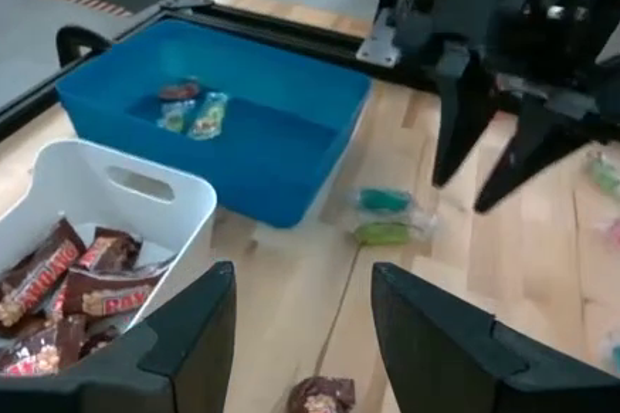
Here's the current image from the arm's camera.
1. Image question: is the white bin at 104,188 up or down from the dark brown candy bar at 112,253?
[1] up
[2] down
1
2. The dark brown candy bar at 112,253 needs to end up where the dark brown-red candy bar at 321,398 is; how far left/right, up/down and forward/back should it go by the camera's axes?
[1] right by 142 millimeters, down by 81 millimeters, back by 53 millimeters
[2] right by 142 millimeters, up by 81 millimeters, back by 53 millimeters
[3] left by 142 millimeters, down by 81 millimeters, back by 53 millimeters
[4] left by 142 millimeters, up by 81 millimeters, back by 53 millimeters
1
3. Which way should the gripper move sideways to get away from the white bin at 104,188, left or right?
[1] left
[2] right
2
